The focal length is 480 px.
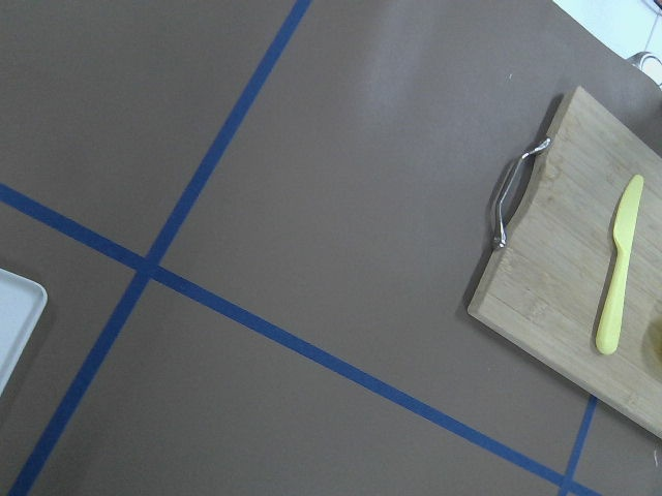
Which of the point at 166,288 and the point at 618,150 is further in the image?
the point at 618,150

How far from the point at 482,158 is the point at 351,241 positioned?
5.75 inches

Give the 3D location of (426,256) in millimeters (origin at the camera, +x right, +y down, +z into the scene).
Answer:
(79, 5, 400)

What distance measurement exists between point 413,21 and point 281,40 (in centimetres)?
12.0

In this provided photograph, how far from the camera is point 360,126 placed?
1.275 feet

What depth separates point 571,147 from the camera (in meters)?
0.437

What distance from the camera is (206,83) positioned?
13.82 inches

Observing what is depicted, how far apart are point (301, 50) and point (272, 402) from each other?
0.885ft

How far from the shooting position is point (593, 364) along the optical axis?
0.428 metres

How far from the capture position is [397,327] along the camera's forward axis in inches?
15.23

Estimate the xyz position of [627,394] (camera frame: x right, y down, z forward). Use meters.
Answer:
(0.271, 0.132, 0.439)

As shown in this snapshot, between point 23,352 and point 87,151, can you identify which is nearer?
point 23,352

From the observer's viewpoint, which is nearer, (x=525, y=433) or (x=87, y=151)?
(x=87, y=151)

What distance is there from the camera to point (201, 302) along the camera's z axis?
1.114ft

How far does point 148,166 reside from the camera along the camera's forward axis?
0.334m

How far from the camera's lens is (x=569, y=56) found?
465mm

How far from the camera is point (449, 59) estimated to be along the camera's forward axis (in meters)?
0.420

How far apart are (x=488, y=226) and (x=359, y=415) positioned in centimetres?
19.5

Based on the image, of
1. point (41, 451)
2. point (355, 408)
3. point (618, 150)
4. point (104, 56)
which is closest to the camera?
point (41, 451)

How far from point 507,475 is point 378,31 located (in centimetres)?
39.1

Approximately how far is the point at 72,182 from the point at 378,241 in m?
0.223

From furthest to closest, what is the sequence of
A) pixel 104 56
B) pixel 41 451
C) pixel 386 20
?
pixel 386 20
pixel 104 56
pixel 41 451

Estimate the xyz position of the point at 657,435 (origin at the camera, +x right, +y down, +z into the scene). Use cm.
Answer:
(31.1, 17.6, 45.6)
